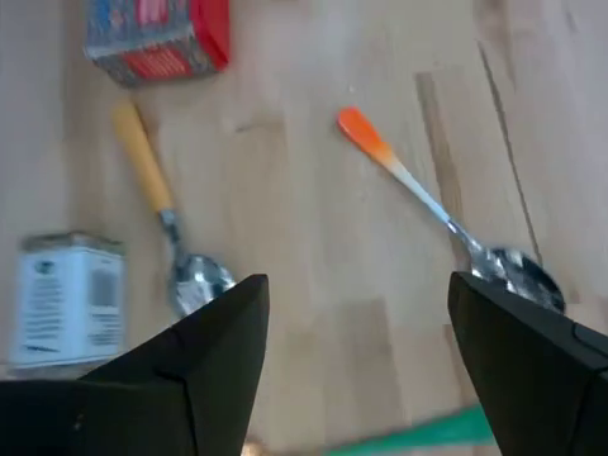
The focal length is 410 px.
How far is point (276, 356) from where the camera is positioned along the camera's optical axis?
0.800ft

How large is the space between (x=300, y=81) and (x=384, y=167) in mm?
83

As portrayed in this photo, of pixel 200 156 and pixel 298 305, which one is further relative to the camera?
pixel 200 156

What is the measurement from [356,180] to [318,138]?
3.8 centimetres

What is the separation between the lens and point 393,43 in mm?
266

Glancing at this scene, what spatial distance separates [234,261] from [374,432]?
128mm

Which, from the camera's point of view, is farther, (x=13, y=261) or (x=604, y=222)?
(x=13, y=261)

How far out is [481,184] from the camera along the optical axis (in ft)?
0.772

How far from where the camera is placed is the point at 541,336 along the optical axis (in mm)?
71

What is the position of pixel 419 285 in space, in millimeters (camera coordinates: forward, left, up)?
(233, -67, -33)

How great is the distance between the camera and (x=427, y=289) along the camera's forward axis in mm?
231

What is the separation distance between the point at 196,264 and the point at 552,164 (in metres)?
0.218

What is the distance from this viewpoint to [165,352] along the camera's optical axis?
0.218 feet

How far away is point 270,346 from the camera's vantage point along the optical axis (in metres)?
0.246

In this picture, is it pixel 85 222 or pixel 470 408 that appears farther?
pixel 85 222

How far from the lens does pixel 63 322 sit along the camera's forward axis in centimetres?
23.2

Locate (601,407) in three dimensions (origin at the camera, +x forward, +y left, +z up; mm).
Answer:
(58, -44, -27)
